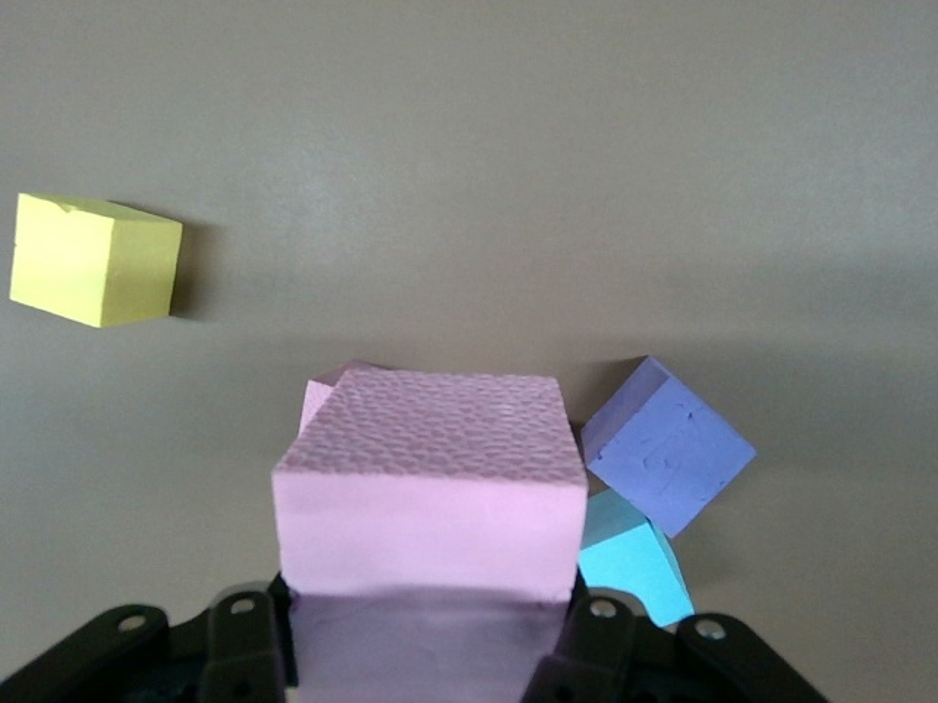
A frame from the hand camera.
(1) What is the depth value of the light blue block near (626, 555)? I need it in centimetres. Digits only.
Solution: 29.6
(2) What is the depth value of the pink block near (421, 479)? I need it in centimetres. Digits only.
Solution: 10.4
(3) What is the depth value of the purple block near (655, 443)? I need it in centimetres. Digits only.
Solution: 28.1
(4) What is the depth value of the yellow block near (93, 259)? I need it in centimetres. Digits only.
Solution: 31.0
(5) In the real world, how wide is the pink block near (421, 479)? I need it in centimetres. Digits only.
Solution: 5.8
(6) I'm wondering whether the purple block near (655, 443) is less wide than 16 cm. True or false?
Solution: true
